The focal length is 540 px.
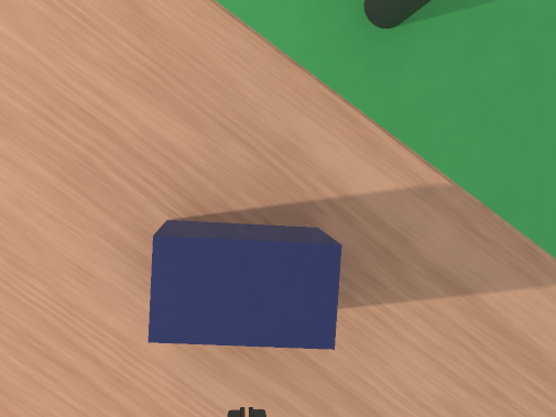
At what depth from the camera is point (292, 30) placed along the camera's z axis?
1.05 m

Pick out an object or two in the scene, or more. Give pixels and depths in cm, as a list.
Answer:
- block (243, 285): 20.3 cm

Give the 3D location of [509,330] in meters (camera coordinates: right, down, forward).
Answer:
(0.112, 0.059, 0.271)

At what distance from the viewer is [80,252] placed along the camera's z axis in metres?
0.25

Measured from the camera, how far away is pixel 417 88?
1085 mm

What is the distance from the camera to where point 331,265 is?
0.21 m

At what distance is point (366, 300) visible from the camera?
0.859 ft

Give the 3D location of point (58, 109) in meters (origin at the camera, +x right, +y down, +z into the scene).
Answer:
(-0.099, -0.045, 0.239)

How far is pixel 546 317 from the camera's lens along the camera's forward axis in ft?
0.89

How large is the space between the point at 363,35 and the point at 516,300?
884 mm

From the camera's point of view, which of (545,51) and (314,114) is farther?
(545,51)

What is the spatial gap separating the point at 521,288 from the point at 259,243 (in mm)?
144

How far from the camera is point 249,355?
10.18 inches

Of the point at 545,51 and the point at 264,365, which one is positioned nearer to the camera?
the point at 264,365

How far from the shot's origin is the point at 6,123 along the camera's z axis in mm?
237

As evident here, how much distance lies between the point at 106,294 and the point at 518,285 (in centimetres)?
19.7

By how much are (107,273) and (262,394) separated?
0.09 metres
